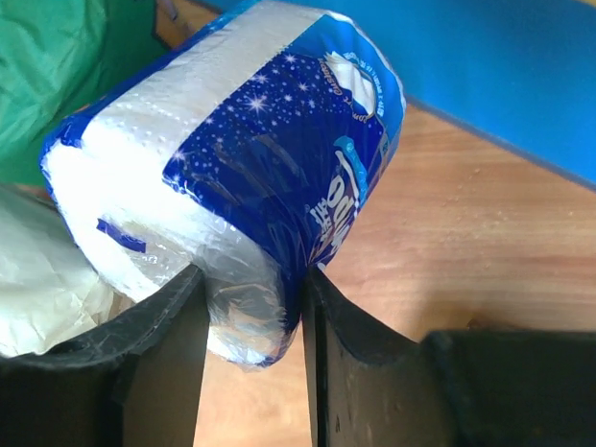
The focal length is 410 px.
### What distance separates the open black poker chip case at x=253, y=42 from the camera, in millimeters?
I don't see an open black poker chip case.

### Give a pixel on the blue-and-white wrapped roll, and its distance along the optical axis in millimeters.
x=253, y=166, 113 mm

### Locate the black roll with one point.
I don't see any black roll in this image.

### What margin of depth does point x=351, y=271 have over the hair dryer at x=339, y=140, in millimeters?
I can't tell, because I don't see any hair dryer.

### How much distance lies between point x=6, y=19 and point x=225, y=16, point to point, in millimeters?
71 mm.

